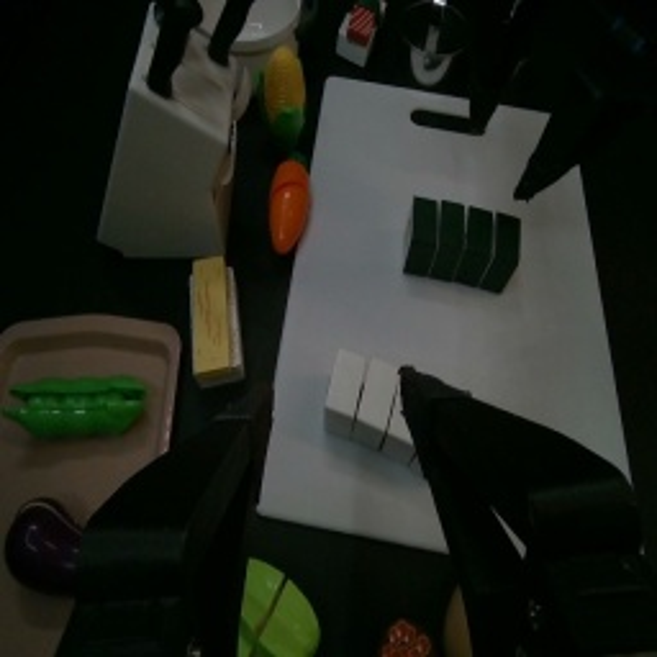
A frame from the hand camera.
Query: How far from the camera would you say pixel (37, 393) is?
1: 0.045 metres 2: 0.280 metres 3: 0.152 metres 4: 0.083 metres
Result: 2
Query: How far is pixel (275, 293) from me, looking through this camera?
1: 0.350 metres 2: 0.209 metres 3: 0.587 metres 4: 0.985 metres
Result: 1
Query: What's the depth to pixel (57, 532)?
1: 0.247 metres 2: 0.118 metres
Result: 1
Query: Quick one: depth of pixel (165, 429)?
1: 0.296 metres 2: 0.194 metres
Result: 1
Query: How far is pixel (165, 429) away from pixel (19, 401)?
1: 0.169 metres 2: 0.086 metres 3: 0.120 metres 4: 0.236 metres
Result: 3
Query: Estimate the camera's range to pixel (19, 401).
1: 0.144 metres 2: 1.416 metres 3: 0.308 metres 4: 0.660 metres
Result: 3
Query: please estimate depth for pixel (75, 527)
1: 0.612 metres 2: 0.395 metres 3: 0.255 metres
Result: 3
